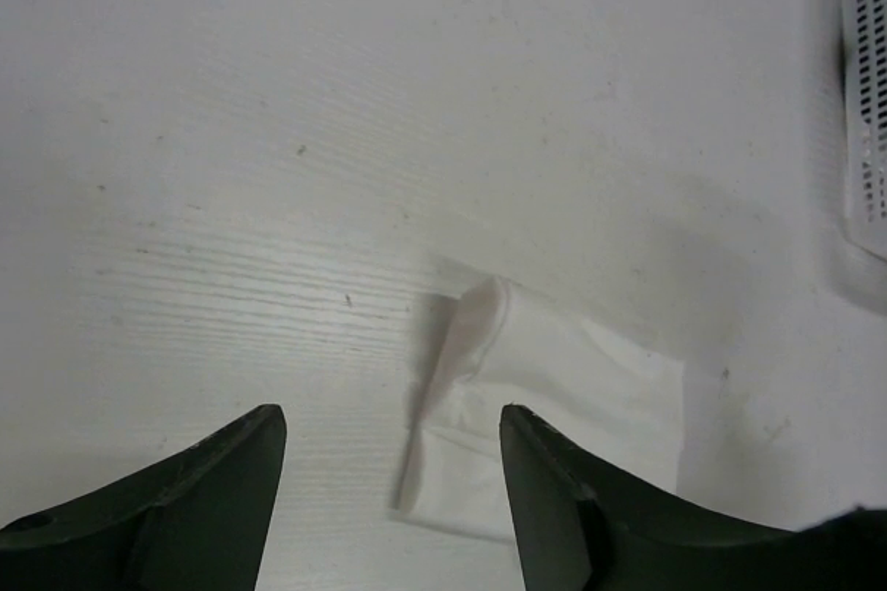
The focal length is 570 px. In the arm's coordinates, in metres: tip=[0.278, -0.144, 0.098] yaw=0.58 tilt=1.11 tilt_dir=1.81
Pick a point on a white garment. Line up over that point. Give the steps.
White garment: pixel (517, 347)
Spot straight below the gripper: (270, 420)
Error right in the picture ~ 0.117 m
Error up in the picture ~ 0.036 m
Picture right, in the arm's axes = (cos(yaw), sin(yaw)) = (cos(0.58), sin(0.58)) = (0.836, 0.548)
Picture up, in the arm's axes = (-sin(yaw), cos(yaw)) = (-0.548, 0.836)
Move = error right * picture right + error up * picture up = 0.117 * (0.836, 0.548) + 0.036 * (-0.548, 0.836) = (0.078, 0.094) m
Target = tip + move = (0.278, -0.144) + (0.078, 0.094) = (0.356, -0.050) m
Distance to move = sqrt(0.078**2 + 0.094**2) = 0.122 m
Lined up already (within 0.02 m)? 0.122 >= 0.02, so no
